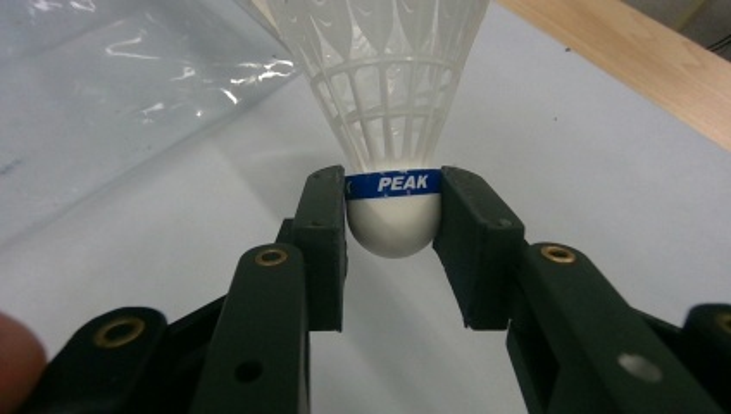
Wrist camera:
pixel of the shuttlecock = column 392, row 111
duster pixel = Can't see any duster
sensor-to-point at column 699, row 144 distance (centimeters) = 20
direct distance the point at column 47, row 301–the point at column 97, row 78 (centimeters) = 12
